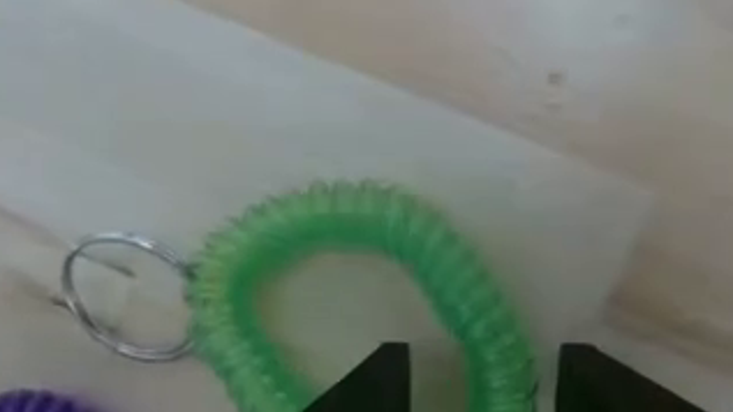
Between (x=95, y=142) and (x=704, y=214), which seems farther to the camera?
(x=95, y=142)

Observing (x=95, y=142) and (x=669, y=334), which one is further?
(x=95, y=142)

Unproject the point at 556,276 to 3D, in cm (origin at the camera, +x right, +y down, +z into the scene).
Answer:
(2.5, 0.9, 9.9)

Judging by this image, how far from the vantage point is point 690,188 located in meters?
0.094

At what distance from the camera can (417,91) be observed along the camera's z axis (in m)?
0.102

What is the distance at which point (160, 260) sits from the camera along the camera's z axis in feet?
0.374

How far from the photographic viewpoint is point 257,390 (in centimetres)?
10.9

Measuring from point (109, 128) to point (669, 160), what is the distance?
0.262ft

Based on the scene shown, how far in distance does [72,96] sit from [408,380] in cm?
6.7

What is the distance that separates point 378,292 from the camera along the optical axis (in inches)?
4.13

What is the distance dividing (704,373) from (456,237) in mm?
37

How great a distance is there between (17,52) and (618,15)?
0.088 m

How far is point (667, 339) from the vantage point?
0.313ft

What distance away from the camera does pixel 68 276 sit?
0.389ft

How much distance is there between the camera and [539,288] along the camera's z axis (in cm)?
9.9

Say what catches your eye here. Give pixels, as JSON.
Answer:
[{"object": "small metal key ring", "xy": [121, 295]}, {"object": "green spiral coil ring", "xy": [366, 325]}]

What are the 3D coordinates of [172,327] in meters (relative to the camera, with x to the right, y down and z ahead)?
(-0.029, 0.018, 0.114)

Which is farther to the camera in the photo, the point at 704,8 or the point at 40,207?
the point at 40,207
